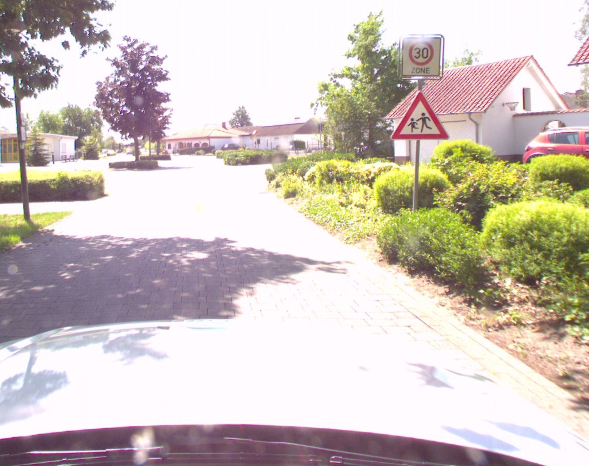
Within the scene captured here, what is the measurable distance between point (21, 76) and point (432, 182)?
7.39 m

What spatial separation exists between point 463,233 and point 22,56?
7.66 m

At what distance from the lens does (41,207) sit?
11.1 meters

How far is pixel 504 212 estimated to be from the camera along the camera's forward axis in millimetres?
5770

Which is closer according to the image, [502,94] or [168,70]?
[502,94]

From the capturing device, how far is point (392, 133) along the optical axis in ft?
24.7

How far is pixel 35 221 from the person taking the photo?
29.4 feet

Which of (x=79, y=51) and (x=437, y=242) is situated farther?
(x=79, y=51)

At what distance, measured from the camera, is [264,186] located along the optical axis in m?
16.2

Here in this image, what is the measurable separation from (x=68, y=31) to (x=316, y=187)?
774 centimetres

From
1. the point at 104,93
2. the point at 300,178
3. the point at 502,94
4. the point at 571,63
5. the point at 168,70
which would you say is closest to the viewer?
the point at 300,178

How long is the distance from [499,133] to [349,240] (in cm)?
1756

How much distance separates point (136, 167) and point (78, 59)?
87.9 ft

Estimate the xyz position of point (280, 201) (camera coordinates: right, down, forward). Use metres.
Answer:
(-0.45, -0.81, 12.23)

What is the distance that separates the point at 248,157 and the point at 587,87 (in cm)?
2370

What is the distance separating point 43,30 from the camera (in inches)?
227

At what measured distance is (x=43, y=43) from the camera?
20.7 feet

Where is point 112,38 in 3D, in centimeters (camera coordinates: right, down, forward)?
(-297, -311, 674)

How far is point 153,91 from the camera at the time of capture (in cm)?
3155

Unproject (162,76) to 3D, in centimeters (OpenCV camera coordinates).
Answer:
(-1013, -1171, 3278)

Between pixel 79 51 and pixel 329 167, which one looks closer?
pixel 79 51

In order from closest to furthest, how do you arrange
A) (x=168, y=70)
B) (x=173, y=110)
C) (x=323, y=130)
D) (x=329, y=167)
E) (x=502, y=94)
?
(x=329, y=167) → (x=502, y=94) → (x=323, y=130) → (x=168, y=70) → (x=173, y=110)

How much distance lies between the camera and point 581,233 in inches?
207
